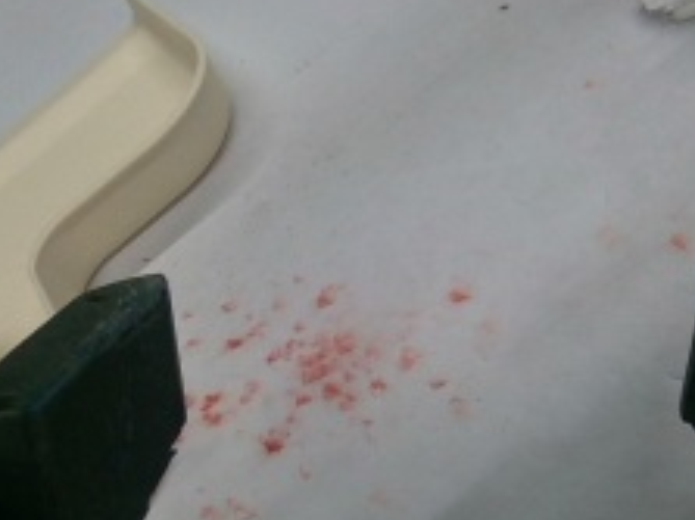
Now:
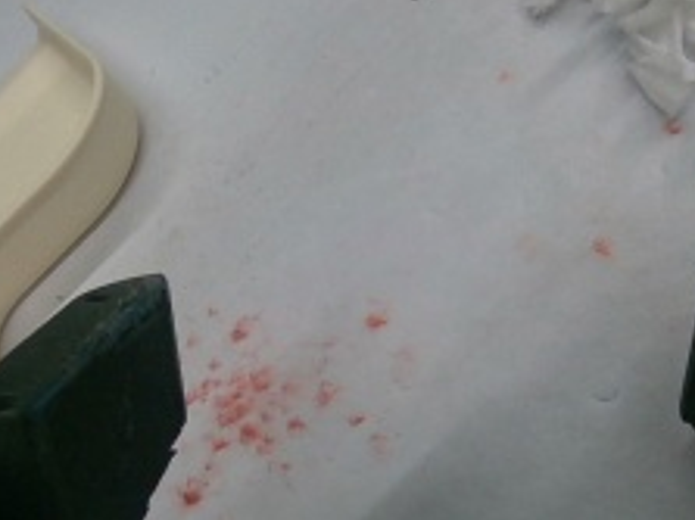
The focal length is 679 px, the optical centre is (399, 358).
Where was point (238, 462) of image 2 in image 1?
[320, 416]
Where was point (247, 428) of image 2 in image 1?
[330, 385]
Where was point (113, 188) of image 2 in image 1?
[205, 162]
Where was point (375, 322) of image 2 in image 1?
[458, 296]
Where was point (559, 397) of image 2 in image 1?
[635, 372]
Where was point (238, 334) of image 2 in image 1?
[323, 301]
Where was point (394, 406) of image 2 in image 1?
[475, 373]
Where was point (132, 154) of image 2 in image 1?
[223, 132]
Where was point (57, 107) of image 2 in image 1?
[149, 86]
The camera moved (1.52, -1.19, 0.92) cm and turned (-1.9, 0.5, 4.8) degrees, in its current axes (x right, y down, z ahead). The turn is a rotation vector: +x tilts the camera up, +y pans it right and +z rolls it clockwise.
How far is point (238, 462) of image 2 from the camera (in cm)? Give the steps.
In image 1: (320, 416)
Lens distortion: small
Without the rotation = (320, 416) rotated by (1.9, -0.5, -4.8) degrees = (318, 400)
Disparity in x = 318 - 238 = 80 px
Pixels from centre = 318 - 399 = -81 px
Depth = (focal length * move right - pixels from centre * move ahead) / disparity = (679 * 1.52 - (-81) * 0.92) / 80 = (1032.08 - (-74.52)) / 80 = 1106.6 / 80 = 13.8 cm
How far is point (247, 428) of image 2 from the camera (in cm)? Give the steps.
In image 1: (330, 385)
Lens distortion: small
Without the rotation = (330, 385) rotated by (1.9, -0.5, -4.8) degrees = (326, 368)
Disparity in x = 326 - 247 = 79 px
Pixels from centre = 326 - 399 = -73 px
Depth = (focal length * move right - pixels from centre * move ahead) / disparity = (679 * 1.52 - (-73) * 0.92) / 79 = (1032.08 - (-67.16)) / 79 = 1099.24 / 79 = 13.9 cm
